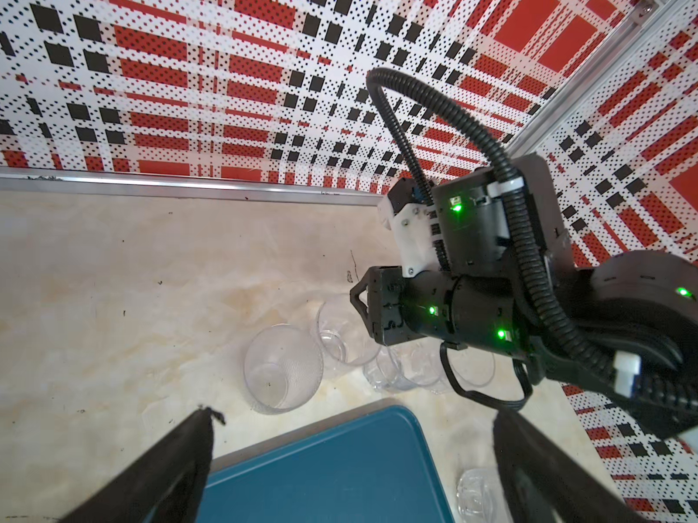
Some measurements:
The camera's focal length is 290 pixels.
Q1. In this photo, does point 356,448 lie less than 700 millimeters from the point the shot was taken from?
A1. Yes.

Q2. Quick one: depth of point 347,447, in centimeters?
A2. 35.7 centimeters.

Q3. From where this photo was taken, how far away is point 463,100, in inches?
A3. About 20.8 inches from the camera.

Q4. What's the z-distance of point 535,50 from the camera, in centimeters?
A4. Looks like 48.0 centimeters.

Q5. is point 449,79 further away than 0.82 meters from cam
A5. No.

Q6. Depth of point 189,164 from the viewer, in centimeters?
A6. Depth: 47.9 centimeters.

